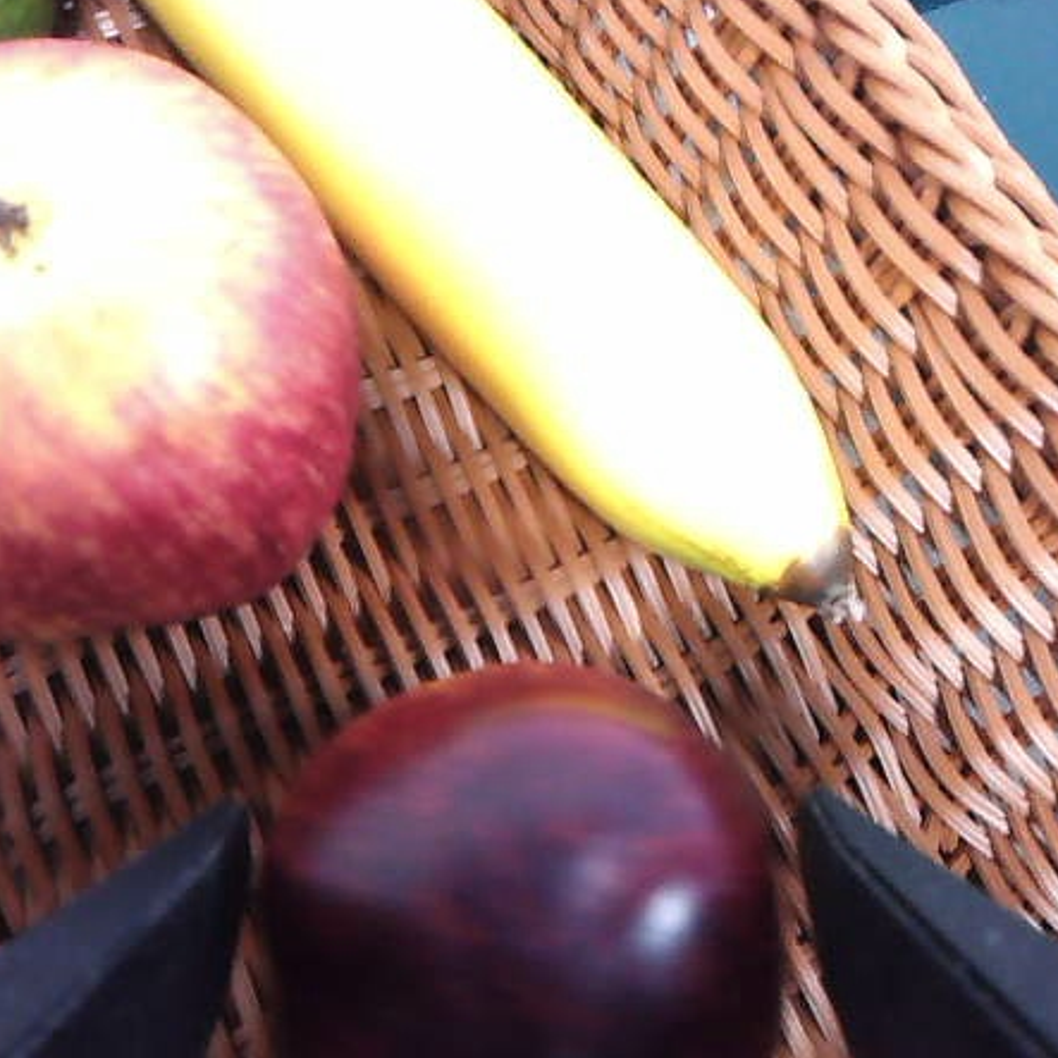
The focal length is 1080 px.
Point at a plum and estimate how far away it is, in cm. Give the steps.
Pixel: (524, 908)
Edges: (261, 899), (774, 899)
Span in pixels = 774 - 261 = 513 px
Physical span ≈ 5.2 cm
Distance = focal length · physical span / span in pixels = 1080 · 5.2 / 513 = 10.9 cm
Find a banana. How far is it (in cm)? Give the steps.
Pixel: (536, 304)
Edges: (434, 342), (632, 166)
Span in pixels = √((632 - 434)² + (342 - 166)²) = 265 px
Physical span ≈ 3.8 cm
Distance = focal length · physical span / span in pixels = 1080 · 3.8 / 265 = 15.5 cm
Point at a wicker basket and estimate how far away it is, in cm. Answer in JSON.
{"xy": [1037, 567], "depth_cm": 14.1}
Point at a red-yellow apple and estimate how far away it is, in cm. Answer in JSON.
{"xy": [46, 325], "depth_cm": 11.1}
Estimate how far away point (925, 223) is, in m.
0.143
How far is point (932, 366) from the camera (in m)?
0.147
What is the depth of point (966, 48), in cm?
22.2
